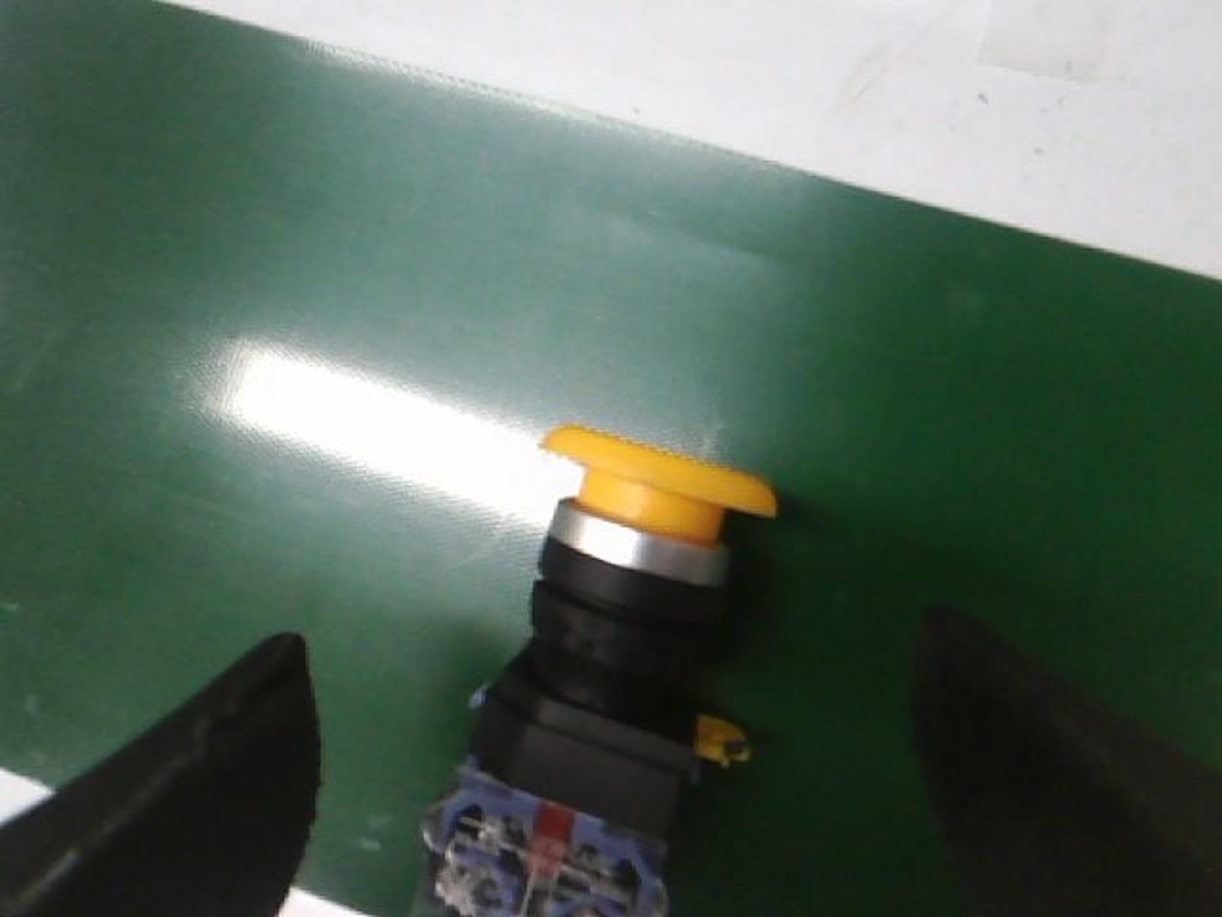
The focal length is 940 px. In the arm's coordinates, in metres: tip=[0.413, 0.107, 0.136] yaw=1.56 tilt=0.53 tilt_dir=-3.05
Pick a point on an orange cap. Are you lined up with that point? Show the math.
Orange cap: pixel (659, 480)
Where the gripper would land: (637, 679)
Gap right in the image ≈ 0.005 m
Gap up in the image ≈ 0.029 m
Image right, in the arm's axes = (cos(yaw), sin(yaw)) = (cos(1.56), sin(1.56)) = (0.011, 1.000)
Image up, in the arm's axes = (-sin(yaw), cos(yaw)) = (-1.000, 0.011)
Move = gap right * image right + gap up * image up = 0.005 * (0.011, 1.000) + 0.029 * (-1.000, 0.011) = (-0.029, 0.005) m
New position = tip + move = (0.413, 0.107) + (-0.029, 0.005) = (0.384, 0.112) m
Distance to move = sqrt((-0.029)^2 + 0.005^2) = 0.029 m
Lined up (within 0.02 m)? 0.029 >= 0.02, so no
